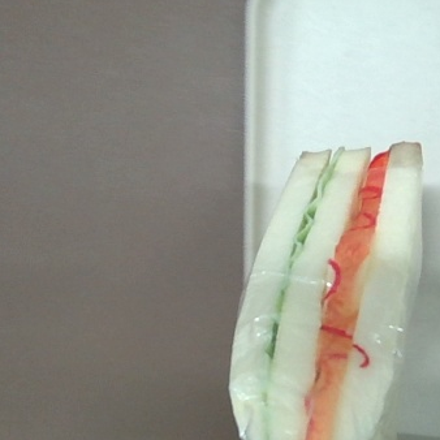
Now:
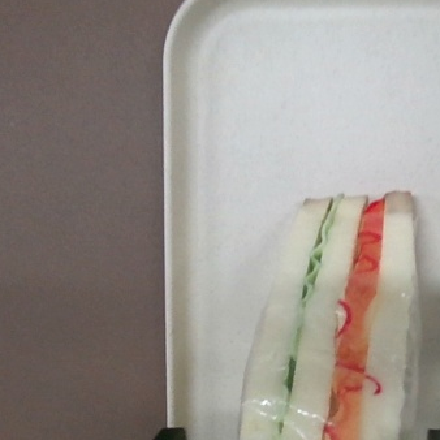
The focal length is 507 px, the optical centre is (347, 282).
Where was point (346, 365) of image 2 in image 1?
moved
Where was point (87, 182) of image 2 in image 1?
[177, 121]
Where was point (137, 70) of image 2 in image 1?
[222, 24]
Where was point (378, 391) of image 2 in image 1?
moved
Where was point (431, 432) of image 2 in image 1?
on the gripper
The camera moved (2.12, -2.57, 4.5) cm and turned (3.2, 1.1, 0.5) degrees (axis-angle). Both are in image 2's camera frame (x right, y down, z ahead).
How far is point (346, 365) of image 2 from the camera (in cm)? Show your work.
In image 1: it moved, so can't triangulate
Estimated depth ≈ 15.9 cm
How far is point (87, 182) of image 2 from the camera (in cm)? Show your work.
In image 1: (177, 121)
Lens distortion: small
Without the rotation = (177, 121) rotated by (-3.2, -1.1, -0.5) degrees = (168, 152)
Disparity in x = 168 − 87 = 81 px
Pixels from centre = 168 − 347 = -179 px
Depth = (focal length × move right − pixels from centre × move ahead) ÷ disparity = (507 × 2.12 − (-179) × 4.5) ÷ 81 = (1074.84 − (-805.5)) ÷ 81 = 1880.34 ÷ 81 = 23.2 cm
